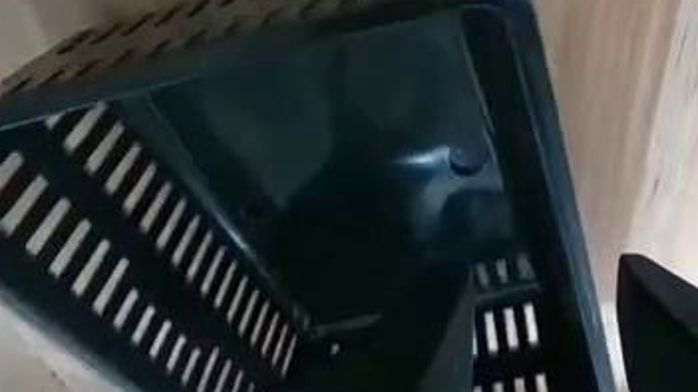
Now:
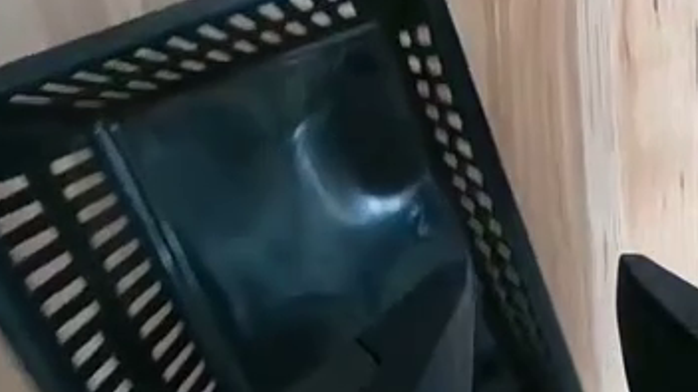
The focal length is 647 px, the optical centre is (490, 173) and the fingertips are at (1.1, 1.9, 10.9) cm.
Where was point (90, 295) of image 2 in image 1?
[99, 235]
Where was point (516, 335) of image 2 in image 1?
[543, 237]
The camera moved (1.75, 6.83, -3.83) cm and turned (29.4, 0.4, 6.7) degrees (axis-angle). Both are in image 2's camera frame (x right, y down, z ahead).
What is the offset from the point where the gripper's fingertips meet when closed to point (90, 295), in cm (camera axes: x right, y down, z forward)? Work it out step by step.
In image 1: (99, 235)
Lens distortion: small
Without the rotation = (99, 235) rotated by (-29.4, -0.4, -6.7) degrees = (33, 688)
Parallax in y = 688 - 295 = 393 px
Pixels from centre = 688 - 173 = 515 px
Depth = (focal length * move down - pixels from centre * move ahead) / parallax = (647 * 6.83 - 515 * (-3.83)) / 393 = (4419.01 - (-1972.45)) / 393 = 6391.46 / 393 = 16.3 cm
Right of the camera = (x - centre x) * depth / focal length = (90 - 490) * 16.3 / 647 = -10.1 cm
Down from the camera = (y - centre y) * depth / focal length = (295 - 173) * 16.3 / 647 = 3.1 cm
From the fingertips = (right, down, depth) - fingertips = (-10.1, 3.1, 16.3) - (1.1, 1.9, 10.9) = (-11.2, 1.2, 5.4) cm
Between the fingers? no
